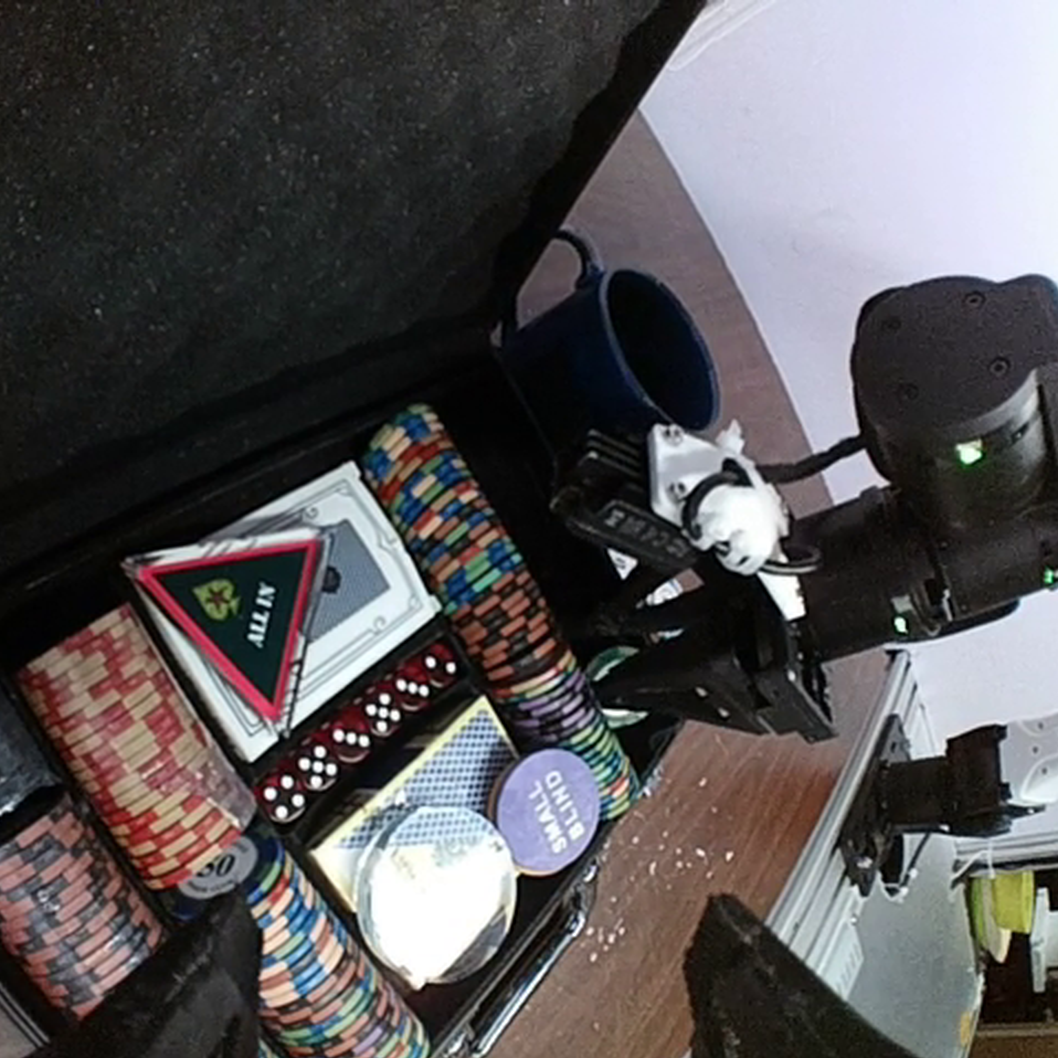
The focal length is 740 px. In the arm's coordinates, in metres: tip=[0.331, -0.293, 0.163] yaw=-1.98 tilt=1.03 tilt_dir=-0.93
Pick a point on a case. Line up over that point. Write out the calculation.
Case: at (102, 270)
Where the gripper would land: (201, 883)
Offset right in the picture ≈ -0.064 m
Offset up in the picture ≈ 0.127 m
Picture right, in the arm's axes = (cos(yaw), sin(yaw)) = (cos(-1.98), sin(-1.98)) = (-0.398, -0.917)
Picture up, in the arm's axes = (-sin(yaw), cos(yaw)) = (0.917, -0.398)
Move = offset right × picture right + offset up × picture up = -0.064 × (-0.398, -0.917) + 0.127 × (0.917, -0.398) = (0.142, 0.008) m
Goal = tip + move = (0.331, -0.293) + (0.142, 0.008) = (0.473, -0.285) m
Length of the move = √(0.142² + 0.008²) = 0.142 m
Lined up to begin with (within 0.02 m)? 0.142 ≥ 0.02, so no
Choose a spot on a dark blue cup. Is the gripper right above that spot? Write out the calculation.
Dark blue cup: at (612, 363)
Where the gripper would land: (201, 883)
Offset right in the picture ≈ 0.129 m
Offset up in the picture ≈ 0.201 m
Picture right, in the arm's axes = (cos(yaw), sin(yaw)) = (cos(-1.98), sin(-1.98)) = (-0.398, -0.917)
Picture up, in the arm's axes = (-sin(yaw), cos(yaw)) = (0.917, -0.398)
Move = offset right × picture right + offset up × picture up = 0.129 × (-0.398, -0.917) + 0.201 × (0.917, -0.398) = (0.133, -0.198) m
Goal = tip + move = (0.331, -0.293) + (0.133, -0.198) = (0.464, -0.491) m
Length of the move = √(0.133² + (-0.198)²) = 0.239 m
Lined up (within 0.02 m)? 0.239 ≥ 0.02, so no
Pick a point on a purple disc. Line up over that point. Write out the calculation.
Purple disc: at (548, 796)
Where the gripper would land: (201, 883)
Offset right in the picture ≈ 0.130 m
Offset up in the picture ≈ 0.034 m
Picture right, in the arm's axes = (cos(yaw), sin(yaw)) = (cos(-1.98), sin(-1.98)) = (-0.398, -0.917)
Picture up, in the arm's axes = (-sin(yaw), cos(yaw)) = (0.917, -0.398)
Move = offset right × picture right + offset up × picture up = 0.130 × (-0.398, -0.917) + 0.034 × (0.917, -0.398) = (-0.021, -0.133) m
Goal = tip + move = (0.331, -0.293) + (-0.021, -0.133) = (0.310, -0.426) m
Length of the move = √((-0.021)² + (-0.133)²) = 0.135 m
Lined up to begin with (within 0.02 m)? 0.135 ≥ 0.02, so no
